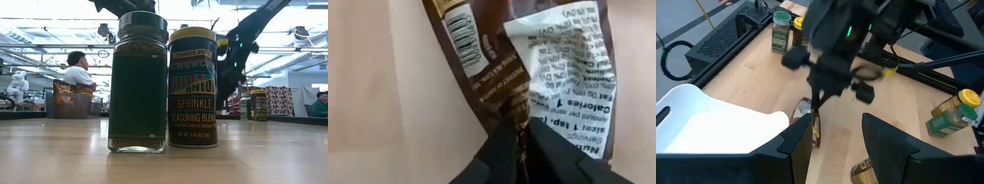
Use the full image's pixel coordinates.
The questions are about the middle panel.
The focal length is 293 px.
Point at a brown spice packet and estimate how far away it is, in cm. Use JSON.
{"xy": [515, 19], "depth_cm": 9.9}
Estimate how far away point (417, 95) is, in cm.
14.1
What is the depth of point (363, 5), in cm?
14.4
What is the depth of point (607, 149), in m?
0.110
